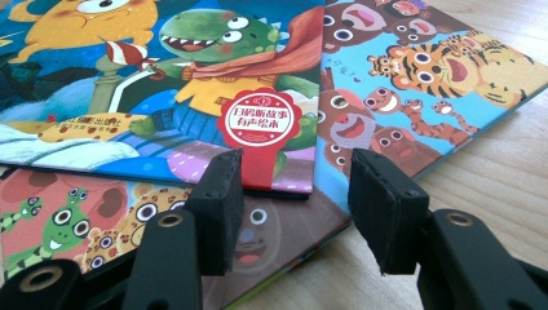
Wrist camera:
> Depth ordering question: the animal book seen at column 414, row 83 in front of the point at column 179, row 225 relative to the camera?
no
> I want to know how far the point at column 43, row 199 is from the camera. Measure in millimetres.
117
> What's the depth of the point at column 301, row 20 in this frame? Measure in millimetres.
167
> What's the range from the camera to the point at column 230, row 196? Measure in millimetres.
74
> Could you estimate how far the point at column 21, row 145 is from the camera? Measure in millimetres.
117
